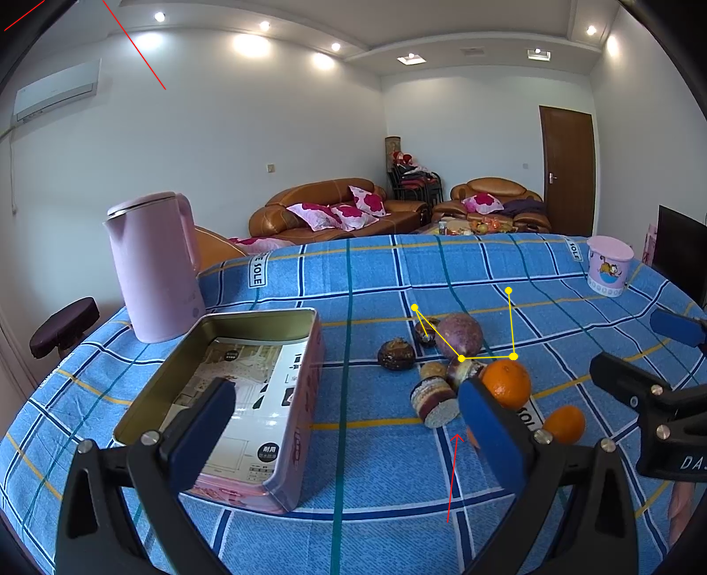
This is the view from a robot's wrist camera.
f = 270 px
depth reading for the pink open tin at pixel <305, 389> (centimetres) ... 20
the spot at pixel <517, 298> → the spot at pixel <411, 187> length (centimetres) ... 369
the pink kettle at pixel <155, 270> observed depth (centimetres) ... 31
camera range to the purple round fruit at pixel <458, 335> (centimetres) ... 23
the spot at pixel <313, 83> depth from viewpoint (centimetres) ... 253
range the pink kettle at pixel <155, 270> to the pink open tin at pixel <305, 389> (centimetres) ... 29
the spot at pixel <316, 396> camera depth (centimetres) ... 23
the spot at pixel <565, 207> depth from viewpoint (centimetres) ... 278
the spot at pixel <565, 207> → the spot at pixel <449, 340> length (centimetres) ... 427
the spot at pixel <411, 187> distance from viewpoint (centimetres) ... 357
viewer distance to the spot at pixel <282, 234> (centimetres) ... 225
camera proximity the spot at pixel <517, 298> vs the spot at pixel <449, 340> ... spot at pixel <449, 340>
